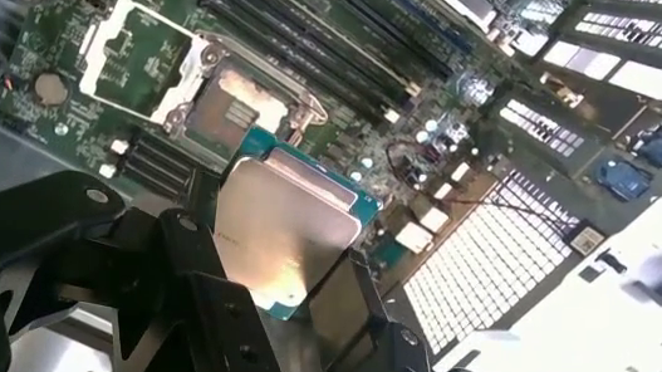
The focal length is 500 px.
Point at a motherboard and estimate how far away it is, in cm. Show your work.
Location: (367, 55)
Edge pixels: (4, 78), (538, 78)
Size in the image = 538 - 4 = 534 px
Actual size ≈ 34.0 cm
Depth = focal length * actual size / size in the image = 500 * 34.0 / 534 = 31.8 cm
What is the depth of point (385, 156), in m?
0.355
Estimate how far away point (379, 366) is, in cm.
10.9
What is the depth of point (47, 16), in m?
0.306
